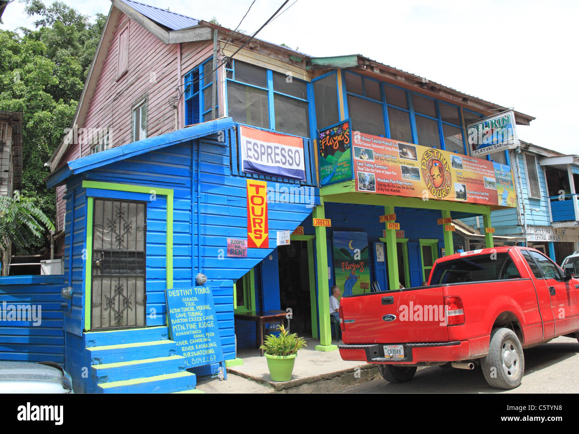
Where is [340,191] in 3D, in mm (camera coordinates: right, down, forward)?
(1123, -552, 9578)

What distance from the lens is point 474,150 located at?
14.1 meters

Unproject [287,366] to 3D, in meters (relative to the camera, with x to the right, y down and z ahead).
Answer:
(-0.03, 2.27, 6.64)

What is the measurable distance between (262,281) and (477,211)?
7614 mm

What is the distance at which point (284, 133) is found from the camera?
9.89m

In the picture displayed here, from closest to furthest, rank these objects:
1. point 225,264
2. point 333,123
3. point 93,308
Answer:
point 93,308 → point 225,264 → point 333,123

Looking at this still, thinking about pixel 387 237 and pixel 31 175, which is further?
pixel 31 175

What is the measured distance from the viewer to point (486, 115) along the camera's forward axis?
14762 millimetres

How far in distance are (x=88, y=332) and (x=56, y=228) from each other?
1522 cm

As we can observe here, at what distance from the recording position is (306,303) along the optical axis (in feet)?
39.5

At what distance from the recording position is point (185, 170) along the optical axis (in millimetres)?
8048

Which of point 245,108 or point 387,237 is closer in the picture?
point 245,108

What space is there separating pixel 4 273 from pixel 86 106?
7.20 metres

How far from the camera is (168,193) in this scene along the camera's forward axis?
25.3 ft

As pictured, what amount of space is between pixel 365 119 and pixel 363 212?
322 cm

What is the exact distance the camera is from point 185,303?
24.6 feet

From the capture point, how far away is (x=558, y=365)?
23.0 feet

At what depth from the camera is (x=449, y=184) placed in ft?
39.3

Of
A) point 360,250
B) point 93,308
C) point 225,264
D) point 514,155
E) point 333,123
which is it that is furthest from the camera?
point 514,155

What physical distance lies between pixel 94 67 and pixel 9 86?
8.00m

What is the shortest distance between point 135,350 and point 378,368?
13.4ft

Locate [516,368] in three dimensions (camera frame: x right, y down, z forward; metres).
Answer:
(2.97, 1.98, 5.73)

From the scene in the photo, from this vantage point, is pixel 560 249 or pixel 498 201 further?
pixel 560 249
